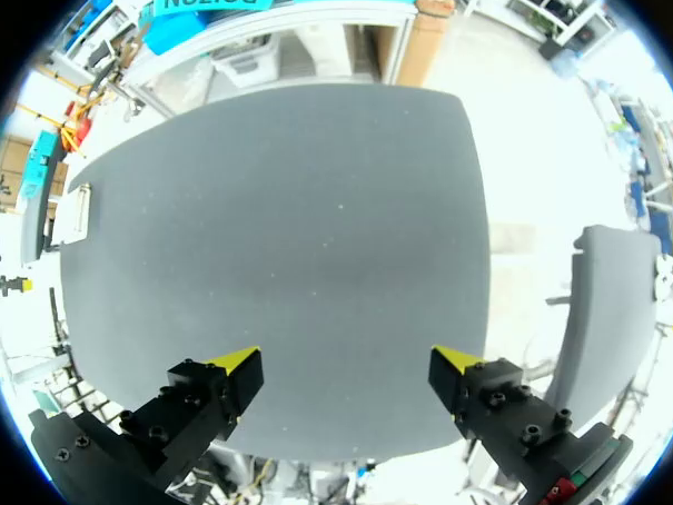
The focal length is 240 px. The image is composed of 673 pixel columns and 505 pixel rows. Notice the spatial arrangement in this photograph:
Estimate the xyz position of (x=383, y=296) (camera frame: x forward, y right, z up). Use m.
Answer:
(0.322, 0.065, -0.061)

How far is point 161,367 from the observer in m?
0.33

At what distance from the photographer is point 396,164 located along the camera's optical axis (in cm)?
33.0

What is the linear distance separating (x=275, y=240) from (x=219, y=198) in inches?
4.79

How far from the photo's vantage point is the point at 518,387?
0.185 feet

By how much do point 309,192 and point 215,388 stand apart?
0.977 ft

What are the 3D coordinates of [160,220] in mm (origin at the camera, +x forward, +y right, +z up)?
(343, -322, 62)

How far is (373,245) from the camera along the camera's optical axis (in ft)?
1.07

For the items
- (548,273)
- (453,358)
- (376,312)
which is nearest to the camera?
(453,358)

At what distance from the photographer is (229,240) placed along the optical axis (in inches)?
13.19

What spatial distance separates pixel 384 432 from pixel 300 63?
5.172ft

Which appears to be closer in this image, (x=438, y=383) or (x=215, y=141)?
(x=438, y=383)

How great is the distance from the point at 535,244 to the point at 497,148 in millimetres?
602

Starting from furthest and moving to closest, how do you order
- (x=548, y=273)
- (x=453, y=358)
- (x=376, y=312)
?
(x=548, y=273) → (x=376, y=312) → (x=453, y=358)

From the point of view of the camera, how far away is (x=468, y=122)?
328 millimetres

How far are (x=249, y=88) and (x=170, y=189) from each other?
3.586 feet

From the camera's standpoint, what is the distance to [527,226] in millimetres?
1023

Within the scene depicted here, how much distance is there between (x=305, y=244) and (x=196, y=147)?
281 mm

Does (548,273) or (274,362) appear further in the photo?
(548,273)

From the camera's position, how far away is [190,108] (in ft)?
3.89

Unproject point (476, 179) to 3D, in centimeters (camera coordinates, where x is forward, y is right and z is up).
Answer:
(32.4, 22.7, 12.2)

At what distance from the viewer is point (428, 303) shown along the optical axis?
0.32 meters

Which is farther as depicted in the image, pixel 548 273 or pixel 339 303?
pixel 548 273
